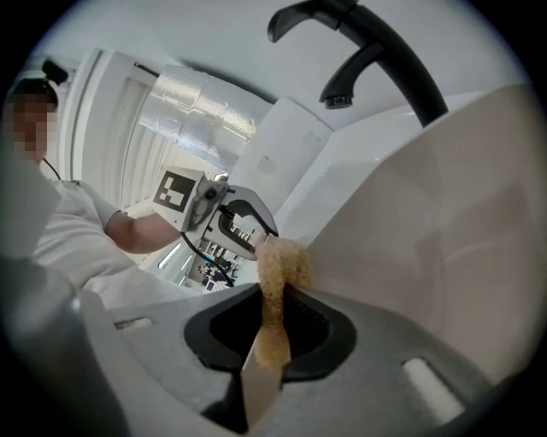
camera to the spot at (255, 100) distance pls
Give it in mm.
416 mm
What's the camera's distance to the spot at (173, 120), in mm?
429 mm
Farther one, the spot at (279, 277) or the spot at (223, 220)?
the spot at (223, 220)
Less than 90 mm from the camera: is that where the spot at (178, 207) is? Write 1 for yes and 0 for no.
0
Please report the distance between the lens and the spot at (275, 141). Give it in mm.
430 mm
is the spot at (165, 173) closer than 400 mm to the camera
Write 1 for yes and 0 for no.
1
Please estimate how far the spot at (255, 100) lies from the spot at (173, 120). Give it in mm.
403 mm
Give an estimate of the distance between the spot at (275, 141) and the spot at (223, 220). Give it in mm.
376 mm
